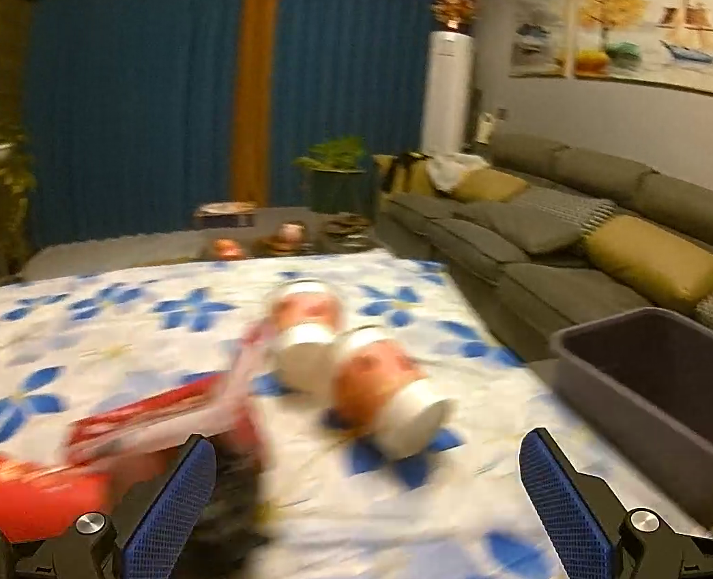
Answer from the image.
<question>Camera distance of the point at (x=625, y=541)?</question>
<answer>0.2 feet</answer>
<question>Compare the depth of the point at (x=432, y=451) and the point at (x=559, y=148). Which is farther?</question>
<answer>The point at (x=559, y=148)</answer>
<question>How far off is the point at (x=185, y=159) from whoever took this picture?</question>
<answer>9.5 feet</answer>
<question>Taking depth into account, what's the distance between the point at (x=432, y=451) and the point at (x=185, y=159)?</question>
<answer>10.4 feet</answer>
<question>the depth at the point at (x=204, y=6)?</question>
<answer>8.1 feet</answer>
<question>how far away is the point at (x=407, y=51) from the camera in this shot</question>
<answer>10.2 feet</answer>
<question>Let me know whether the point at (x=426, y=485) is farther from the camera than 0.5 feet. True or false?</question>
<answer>True</answer>
